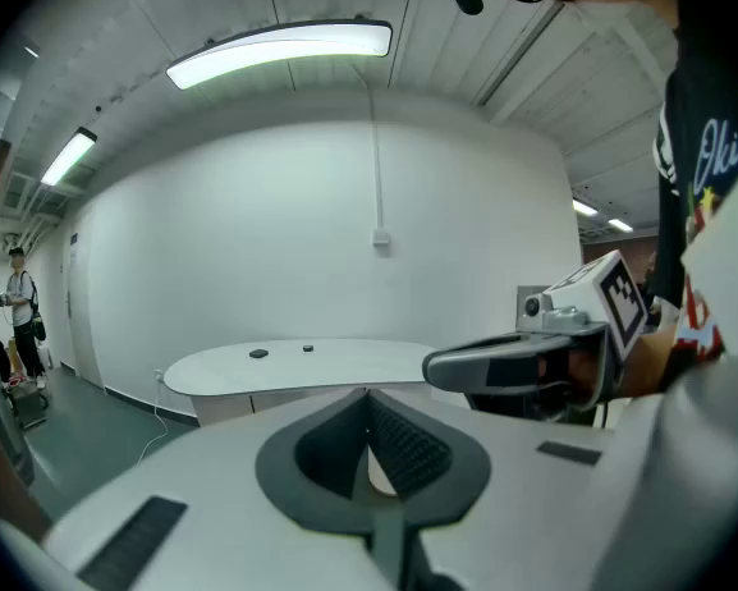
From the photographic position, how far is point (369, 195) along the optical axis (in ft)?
3.532

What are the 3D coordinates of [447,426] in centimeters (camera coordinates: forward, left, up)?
(6.3, -3.0, -5.0)

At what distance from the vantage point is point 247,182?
100.7 cm

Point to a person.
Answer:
(17, 314)

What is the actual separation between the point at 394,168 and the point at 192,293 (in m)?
1.555

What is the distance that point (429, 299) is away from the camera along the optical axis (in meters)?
1.136

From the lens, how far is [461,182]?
1.126 metres

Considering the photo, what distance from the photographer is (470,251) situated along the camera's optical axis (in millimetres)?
1151

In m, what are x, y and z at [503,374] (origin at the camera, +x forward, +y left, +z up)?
(0.103, -0.084, -0.050)

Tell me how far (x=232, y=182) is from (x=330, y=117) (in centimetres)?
80.0

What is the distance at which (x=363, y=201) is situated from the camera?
1.076 metres

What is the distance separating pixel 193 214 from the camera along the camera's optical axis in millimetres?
983

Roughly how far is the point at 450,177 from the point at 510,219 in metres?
0.550

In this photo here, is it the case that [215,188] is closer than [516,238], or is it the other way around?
[215,188]

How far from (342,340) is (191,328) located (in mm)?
1055

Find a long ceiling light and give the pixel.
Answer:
(276, 50)

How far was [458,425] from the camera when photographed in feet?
0.205
